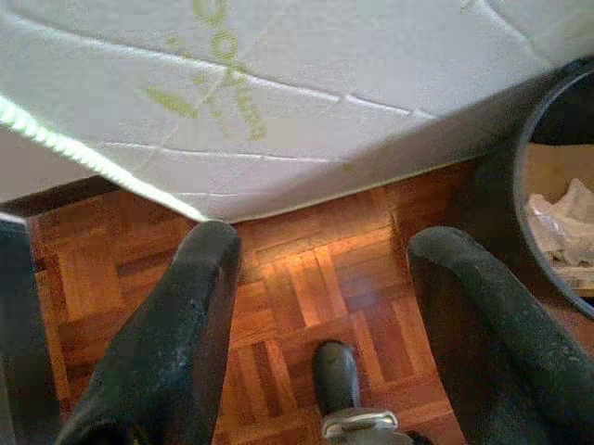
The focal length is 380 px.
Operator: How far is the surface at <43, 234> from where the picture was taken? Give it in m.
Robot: 0.700
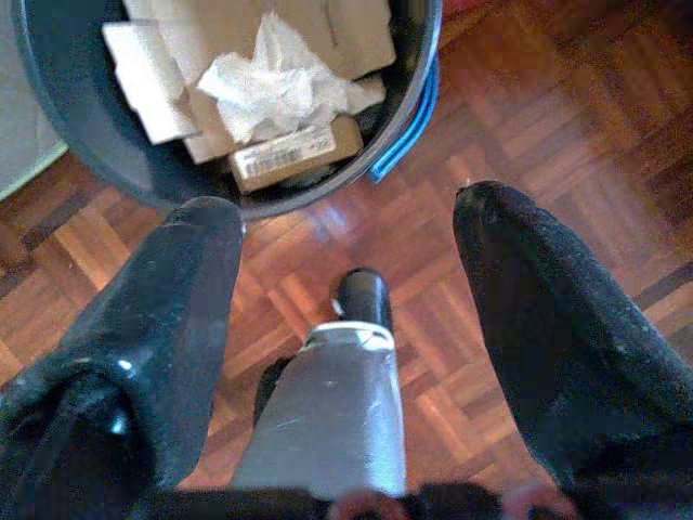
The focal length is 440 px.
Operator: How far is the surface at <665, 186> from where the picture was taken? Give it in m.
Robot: 0.590
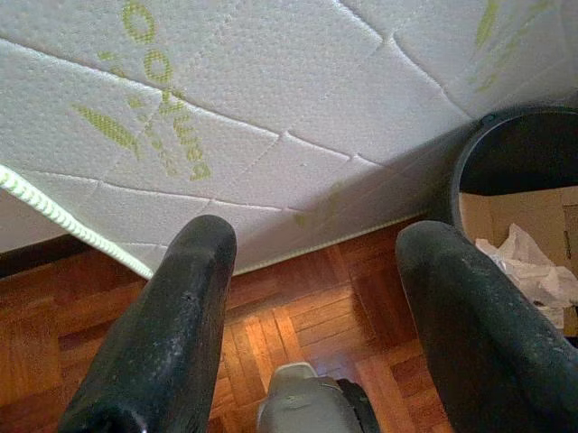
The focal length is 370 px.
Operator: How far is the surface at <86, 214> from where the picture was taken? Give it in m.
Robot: 0.319
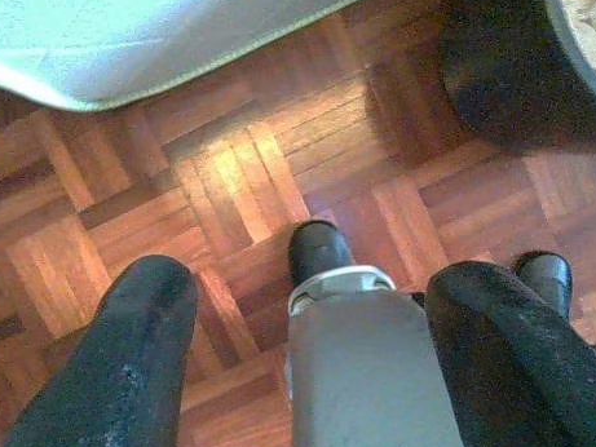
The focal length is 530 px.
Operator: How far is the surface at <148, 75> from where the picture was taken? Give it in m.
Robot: 0.518
